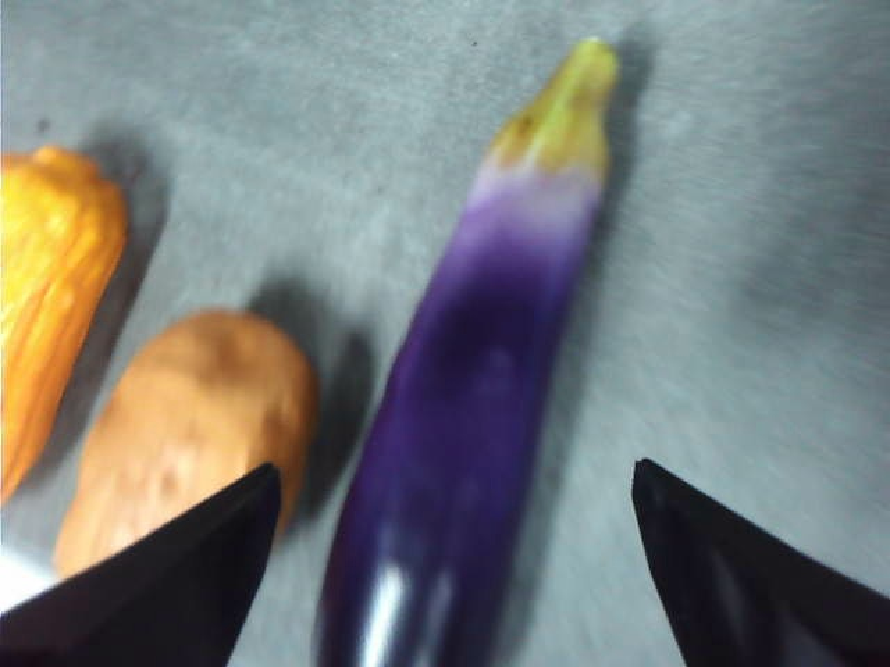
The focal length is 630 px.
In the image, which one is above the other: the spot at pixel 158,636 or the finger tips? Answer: The finger tips.
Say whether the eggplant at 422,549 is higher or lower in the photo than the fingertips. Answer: Lower.
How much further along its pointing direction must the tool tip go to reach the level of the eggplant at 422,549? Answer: 15mm.
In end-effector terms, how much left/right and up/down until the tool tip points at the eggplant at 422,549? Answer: 9mm to the left and 29mm down.
